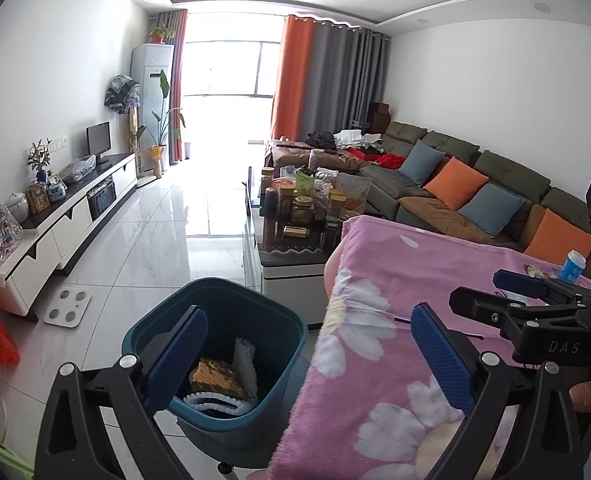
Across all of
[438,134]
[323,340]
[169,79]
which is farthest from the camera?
[169,79]

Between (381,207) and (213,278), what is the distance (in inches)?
74.23

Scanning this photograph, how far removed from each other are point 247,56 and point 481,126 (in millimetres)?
3855

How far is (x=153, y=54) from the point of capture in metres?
2.10

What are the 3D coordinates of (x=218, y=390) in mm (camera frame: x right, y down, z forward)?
(-109, 209, 297)

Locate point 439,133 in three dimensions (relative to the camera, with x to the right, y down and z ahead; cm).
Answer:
(145.0, -108.2, 212.4)

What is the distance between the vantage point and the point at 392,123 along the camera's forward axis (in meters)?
2.84

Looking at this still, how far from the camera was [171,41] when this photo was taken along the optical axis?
224.4cm

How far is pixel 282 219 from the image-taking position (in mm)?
1176

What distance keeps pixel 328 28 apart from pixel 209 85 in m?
2.28

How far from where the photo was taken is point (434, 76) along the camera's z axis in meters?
2.21

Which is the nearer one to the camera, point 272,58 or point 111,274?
point 111,274

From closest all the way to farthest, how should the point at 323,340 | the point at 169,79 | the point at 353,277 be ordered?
1. the point at 323,340
2. the point at 353,277
3. the point at 169,79

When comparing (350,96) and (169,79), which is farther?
(350,96)

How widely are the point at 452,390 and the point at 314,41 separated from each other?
394.7cm

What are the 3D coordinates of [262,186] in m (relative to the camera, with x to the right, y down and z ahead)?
(-0.188, -0.298, 1.389)

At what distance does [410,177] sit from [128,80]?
3171 mm

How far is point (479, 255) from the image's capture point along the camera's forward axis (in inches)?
16.01

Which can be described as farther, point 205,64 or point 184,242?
point 205,64

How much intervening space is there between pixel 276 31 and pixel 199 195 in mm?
2983

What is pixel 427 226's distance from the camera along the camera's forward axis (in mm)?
1470

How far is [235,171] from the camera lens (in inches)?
127.32

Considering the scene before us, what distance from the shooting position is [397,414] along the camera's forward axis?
16.1cm
